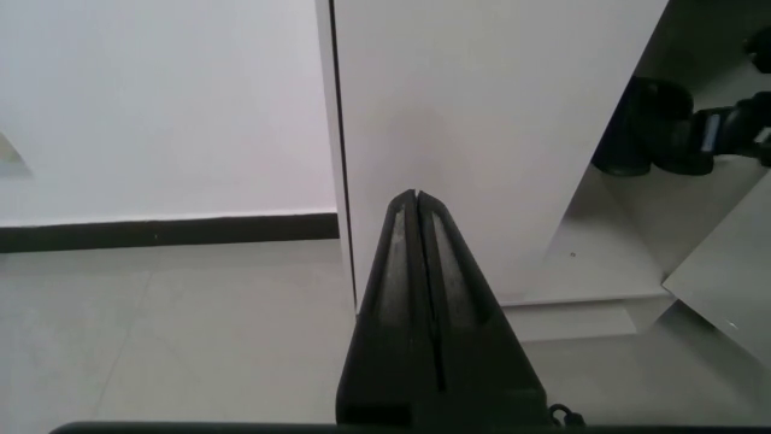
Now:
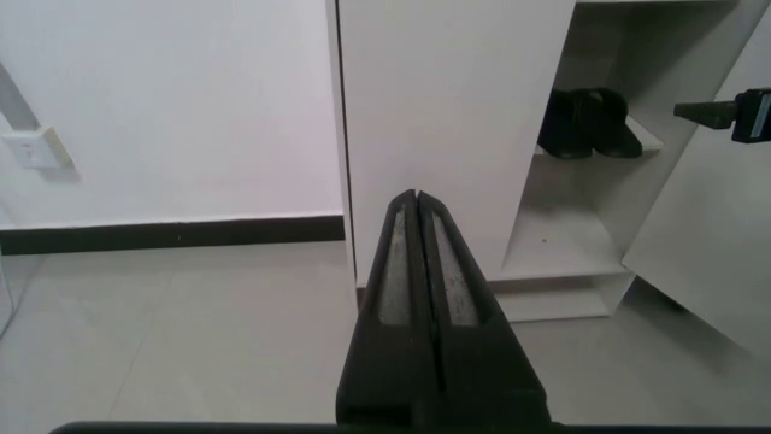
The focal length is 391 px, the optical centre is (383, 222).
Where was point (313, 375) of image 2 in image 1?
[305, 405]
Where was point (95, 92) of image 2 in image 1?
[33, 72]
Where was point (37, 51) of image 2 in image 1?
out of view
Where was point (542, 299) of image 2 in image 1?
[564, 317]
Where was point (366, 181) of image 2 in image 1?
[366, 208]
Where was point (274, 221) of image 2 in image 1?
[261, 220]
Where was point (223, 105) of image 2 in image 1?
[193, 90]
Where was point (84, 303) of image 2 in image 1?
[49, 313]
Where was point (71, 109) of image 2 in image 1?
[6, 92]
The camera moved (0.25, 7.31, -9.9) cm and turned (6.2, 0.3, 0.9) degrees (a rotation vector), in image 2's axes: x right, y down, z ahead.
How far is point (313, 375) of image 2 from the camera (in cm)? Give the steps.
In image 1: (305, 405)
Lens distortion: small
Without the rotation = (305, 405) rotated by (-6.2, -0.3, -0.9) degrees = (302, 461)
Disparity in y = 461 - 375 = 86 px
Pixels from centre = 461 - 222 = 239 px
Depth = (focal length * move down - pixels from centre * move ahead) / disparity = (391 * 7.31 - 239 * (-9.9)) / 86 = (2858.21 - (-2366.1)) / 86 = 5224.31 / 86 = 60.7 cm
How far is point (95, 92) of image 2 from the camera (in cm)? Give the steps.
In image 1: (33, 72)
Lens distortion: small
Without the rotation = (33, 72) rotated by (-6.2, -0.3, -0.9) degrees = (39, 123)
Disparity in x = 39 - 95 = -56 px
Pixels from centre = 39 - 383 = -344 px
Depth = (focal length * move right - pixels from centre * move ahead) / disparity = (391 * 0.25 - (-344) * (-9.9)) / (-56) = (97.75 - 3405.6) / (-56) = -3307.85 / (-56) = 59.1 cm
